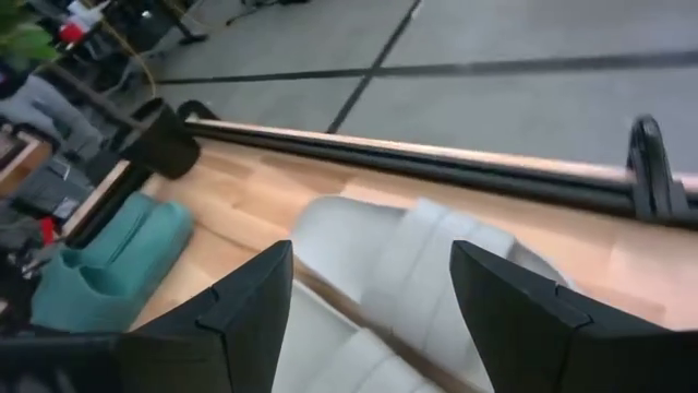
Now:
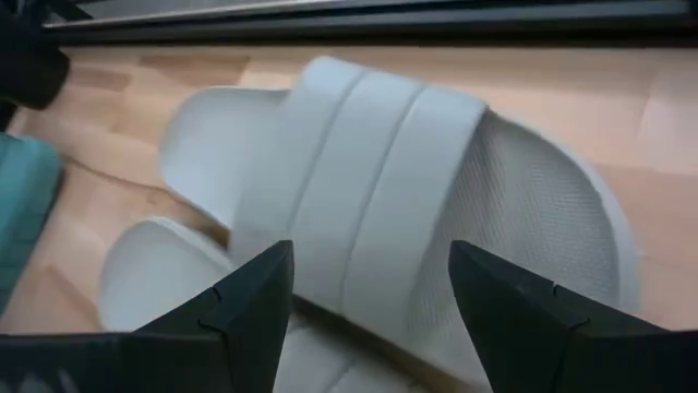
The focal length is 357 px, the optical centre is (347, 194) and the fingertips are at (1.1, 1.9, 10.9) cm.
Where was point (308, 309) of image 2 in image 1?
[404, 351]
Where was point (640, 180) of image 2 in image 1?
[605, 295]
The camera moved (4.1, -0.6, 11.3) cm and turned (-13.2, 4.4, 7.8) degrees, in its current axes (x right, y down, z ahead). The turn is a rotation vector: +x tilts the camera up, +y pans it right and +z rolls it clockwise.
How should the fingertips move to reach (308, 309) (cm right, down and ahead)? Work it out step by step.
Match in image 1: (404, 351)
Lens distortion: small
Without the rotation = (404, 351) rotated by (13.2, -4.4, -7.8) degrees = (387, 253)
Shift in x = 387 - 308 = 79 px
Pixels from centre = 387 - 347 = 40 px
Depth = (focal length · move right - pixels from centre · move ahead) / shift = (357 · 4.1 - 40 · 11.3) / 79 = (1463.7 - 452) / 79 = 1011.7 / 79 = 12.8 cm
Right of the camera = (x - centre x) · depth / focal length = (308 - 347) · 12.8 / 357 = -1.4 cm
Down from the camera = (y - centre y) · depth / focal length = (309 - 194) · 12.8 / 357 = 4.1 cm
Offset = (right, down, depth) - fingertips = (-1.4, 4.1, 12.8) - (1.1, 1.9, 10.9) = (-2.5, 2.2, 1.9) cm
Between the fingers? no
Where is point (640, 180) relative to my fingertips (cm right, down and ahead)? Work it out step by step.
Match in image 1: (605, 295)
Lens distortion: small
Without the rotation = (605, 295) rotated by (13.2, -4.4, -7.8) degrees = (565, 177)
Shift in x = 565 - 640 = -75 px
Pixels from centre = 565 - 347 = 218 px
Depth = (focal length · move right - pixels from centre · move ahead) / shift = (357 · 4.1 - 218 · 11.3) / (-75) = (1463.7 - 2463.4) / (-75) = -999.7 / (-75) = 13.3 cm
Right of the camera ≈ 11.1 cm
Down from the camera ≈ -0.5 cm
Offset = (right, down, depth) - fingertips = (11.1, -0.5, 13.3) - (1.1, 1.9, 10.9) = (10.0, -2.4, 2.4) cm
Between the fingers? no
